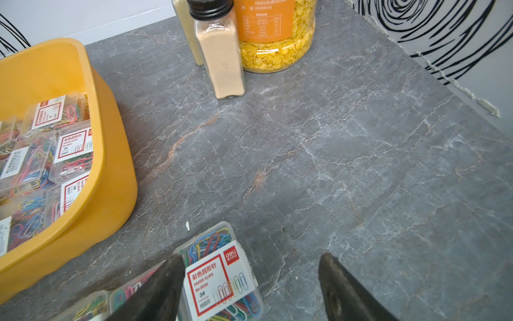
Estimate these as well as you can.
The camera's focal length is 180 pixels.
Operator: Quick one: lateral offset from the jaws to the jar at (276, 23), in inches?
Robot: right by 1.1 inches
Operator: Quick one: lateral offset from the jaws to the yellow storage box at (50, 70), in inches?
Robot: left by 10.2 inches
Operator: Give the up/down error between the gripper's forward axis and the jar at (276, 23), measured in the wrist camera view. Report lengths in inches.
Robot: up by 4.9 inches
Operator: From what the wrist cam shows, up or down to be dead-on the yellow storage box?
Robot: up
